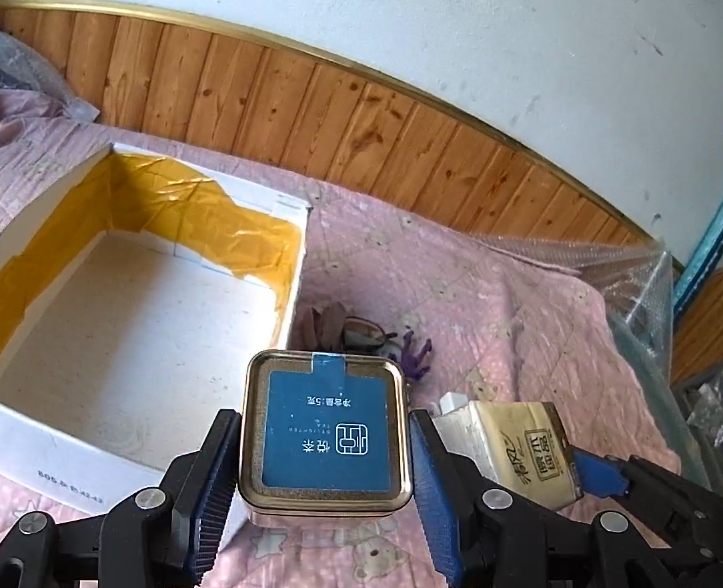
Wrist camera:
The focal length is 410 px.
camera range to pixel <537, 77> (cm): 65
camera range to pixel <103, 10> (cm): 48
camera range to pixel <493, 51> (cm): 62
camera range to pixel <351, 280> (cm): 55
camera range to pixel <513, 542> (cm): 6
